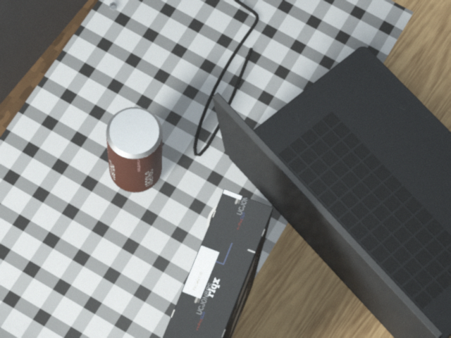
| range to the laptop at pixel (363,185) | 1.6 m |
| the laptop at pixel (363,185) to the can at pixel (134,149) straight line | 0.3 m |
| depth of the can at pixel (134,149) | 1.4 m |
| the spot at pixel (406,227)–the spot at pixel (119,82) distance | 0.4 m |
| the spot at pixel (36,241) distance to camera | 1.5 m |
| the spot at pixel (349,221) depth from viewpoint | 1.5 m |
